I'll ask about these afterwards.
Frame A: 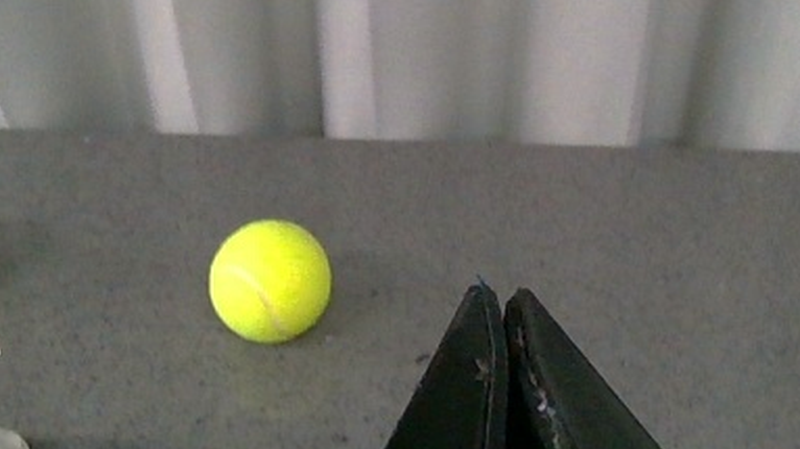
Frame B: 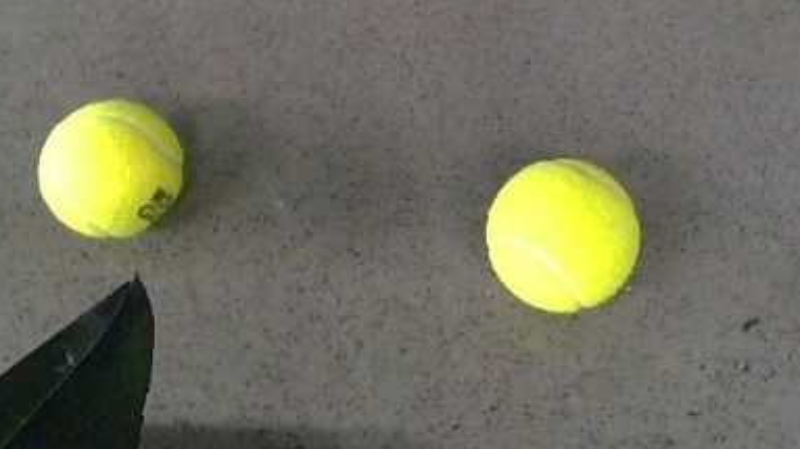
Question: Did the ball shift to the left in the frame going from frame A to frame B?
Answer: no

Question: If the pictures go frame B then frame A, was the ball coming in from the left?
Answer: no

